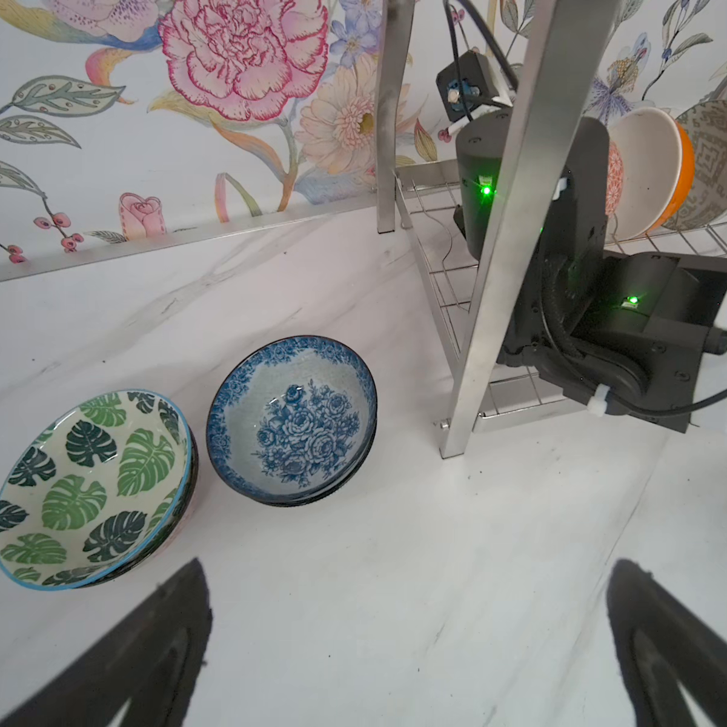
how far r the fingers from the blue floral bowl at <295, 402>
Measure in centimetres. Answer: 25.2 centimetres
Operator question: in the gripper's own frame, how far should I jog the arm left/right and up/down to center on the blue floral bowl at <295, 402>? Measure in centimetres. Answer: 9.2 centimetres left, 9.3 centimetres down
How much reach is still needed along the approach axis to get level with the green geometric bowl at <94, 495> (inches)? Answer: 6.3 inches
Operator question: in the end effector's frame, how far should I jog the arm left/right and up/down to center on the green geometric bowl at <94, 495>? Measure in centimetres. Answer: 23.1 centimetres left, 13.4 centimetres down
